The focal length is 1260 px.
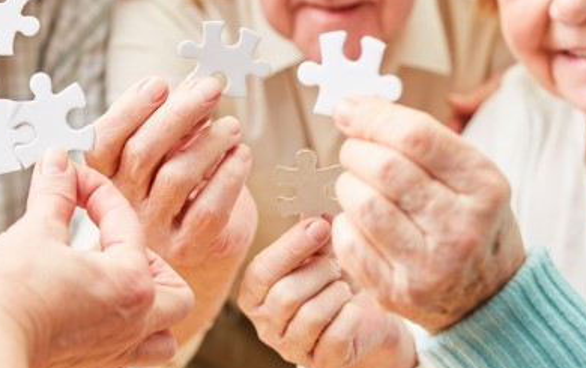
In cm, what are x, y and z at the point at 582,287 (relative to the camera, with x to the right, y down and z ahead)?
(45, 16, 199)

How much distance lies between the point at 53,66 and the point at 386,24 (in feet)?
1.94

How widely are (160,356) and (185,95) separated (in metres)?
0.32

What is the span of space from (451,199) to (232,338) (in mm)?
1358

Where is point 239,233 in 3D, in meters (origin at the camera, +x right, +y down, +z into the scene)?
(-0.07, 0.06, 1.67)

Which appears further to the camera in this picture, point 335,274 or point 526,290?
point 335,274

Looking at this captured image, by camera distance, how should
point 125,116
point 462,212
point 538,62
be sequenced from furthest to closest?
point 538,62, point 125,116, point 462,212

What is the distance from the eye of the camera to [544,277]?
1.23 meters

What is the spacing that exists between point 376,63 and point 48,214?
0.40m

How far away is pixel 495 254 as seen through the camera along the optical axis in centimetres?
121

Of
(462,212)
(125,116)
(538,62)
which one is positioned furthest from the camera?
(538,62)

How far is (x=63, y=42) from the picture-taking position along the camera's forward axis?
2206mm

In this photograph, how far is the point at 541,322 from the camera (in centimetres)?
120

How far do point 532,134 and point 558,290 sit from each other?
35.6 inches

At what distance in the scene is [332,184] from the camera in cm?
150

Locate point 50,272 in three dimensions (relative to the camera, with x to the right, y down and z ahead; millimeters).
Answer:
(-229, 83, 1191)

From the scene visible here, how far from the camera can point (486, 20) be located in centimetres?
228

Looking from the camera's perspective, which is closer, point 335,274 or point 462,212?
point 462,212

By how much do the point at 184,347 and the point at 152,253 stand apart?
56 cm

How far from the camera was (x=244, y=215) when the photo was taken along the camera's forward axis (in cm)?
169

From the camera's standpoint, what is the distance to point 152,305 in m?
1.30

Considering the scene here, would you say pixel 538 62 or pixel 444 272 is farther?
pixel 538 62

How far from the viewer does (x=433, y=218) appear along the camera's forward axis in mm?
1177
